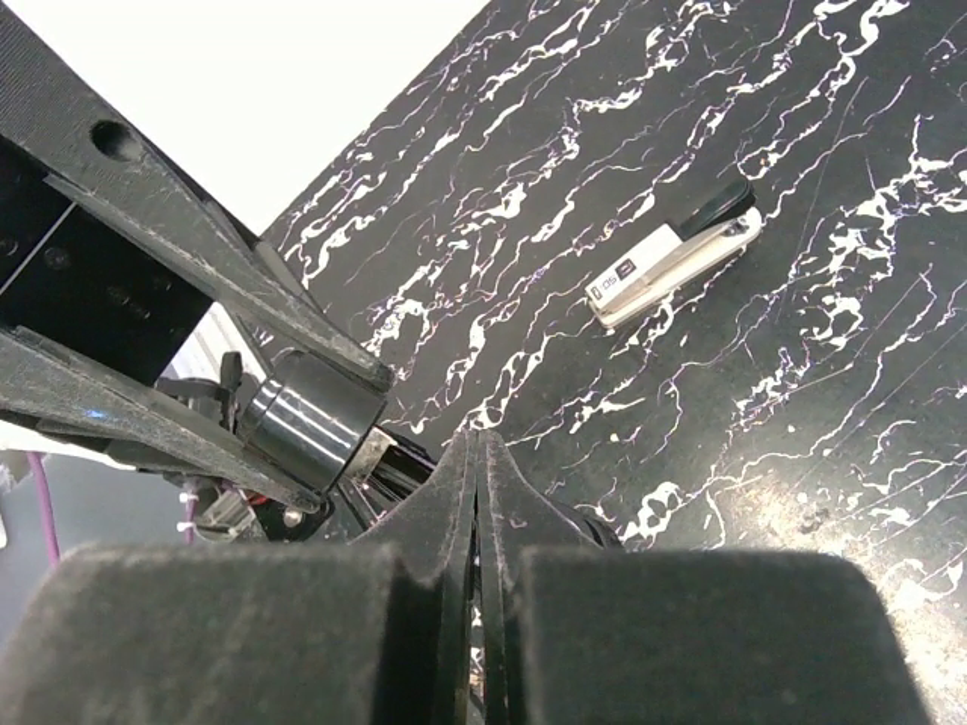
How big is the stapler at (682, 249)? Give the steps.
Real span ≈ 14.2 cm
Edge pixels: (591, 306), (753, 206)
Apparent span = √((753 - 591)² + (306 - 206)²) = 190 px
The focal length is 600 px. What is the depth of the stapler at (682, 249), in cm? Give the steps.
Distance from the camera = focal length · real span / apparent span = 600 · 14.2 / 190 = 44.8 cm
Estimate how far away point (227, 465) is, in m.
0.131
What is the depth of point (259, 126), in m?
0.676
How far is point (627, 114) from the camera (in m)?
0.566
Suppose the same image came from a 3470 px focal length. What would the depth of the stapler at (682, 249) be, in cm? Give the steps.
Distance from the camera = focal length · real span / apparent span = 3470 · 14.2 / 190 = 259.3 cm
